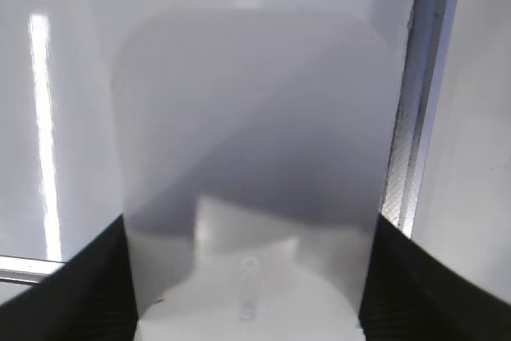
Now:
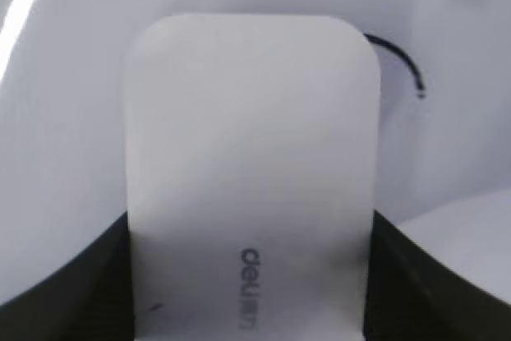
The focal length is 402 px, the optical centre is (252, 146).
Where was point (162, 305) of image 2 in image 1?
moved
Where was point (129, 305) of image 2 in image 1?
on the gripper
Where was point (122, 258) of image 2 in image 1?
on the gripper
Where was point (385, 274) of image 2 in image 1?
on the gripper
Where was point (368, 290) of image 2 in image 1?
on the gripper
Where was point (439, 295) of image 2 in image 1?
on the gripper
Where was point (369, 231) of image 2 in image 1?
on the gripper
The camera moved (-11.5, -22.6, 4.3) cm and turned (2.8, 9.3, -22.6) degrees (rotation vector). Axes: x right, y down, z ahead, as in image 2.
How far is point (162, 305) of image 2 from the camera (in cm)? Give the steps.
In image 1: it moved, so can't triangulate
Estimated depth ~ 9.8 cm
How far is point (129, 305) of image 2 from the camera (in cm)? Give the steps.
In image 1: it moves with the camera, so can't triangulate
Estimated depth ~ 9.7 cm
